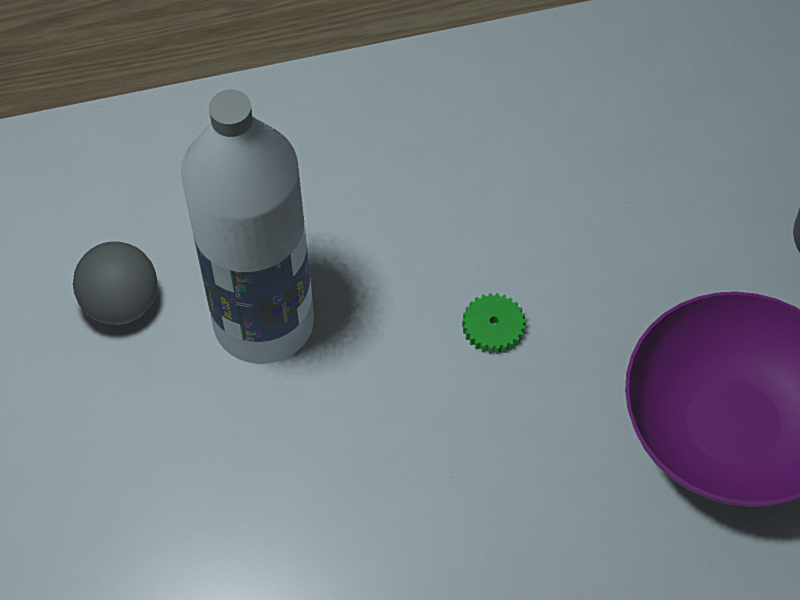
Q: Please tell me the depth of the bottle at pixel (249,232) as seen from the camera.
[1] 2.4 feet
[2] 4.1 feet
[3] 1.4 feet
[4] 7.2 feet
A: 2
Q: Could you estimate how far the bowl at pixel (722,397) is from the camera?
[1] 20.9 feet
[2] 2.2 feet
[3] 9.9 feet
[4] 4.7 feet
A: 4
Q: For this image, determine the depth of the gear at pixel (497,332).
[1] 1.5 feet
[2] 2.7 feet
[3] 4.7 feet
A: 3
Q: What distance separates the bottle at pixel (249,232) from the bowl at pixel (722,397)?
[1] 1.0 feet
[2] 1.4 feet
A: 2
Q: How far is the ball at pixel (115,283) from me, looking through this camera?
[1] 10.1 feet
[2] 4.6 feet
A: 2
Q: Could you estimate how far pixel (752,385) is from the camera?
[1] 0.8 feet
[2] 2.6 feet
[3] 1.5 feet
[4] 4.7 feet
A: 4
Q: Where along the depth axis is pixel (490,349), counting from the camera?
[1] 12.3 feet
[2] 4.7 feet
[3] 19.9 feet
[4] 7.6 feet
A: 2
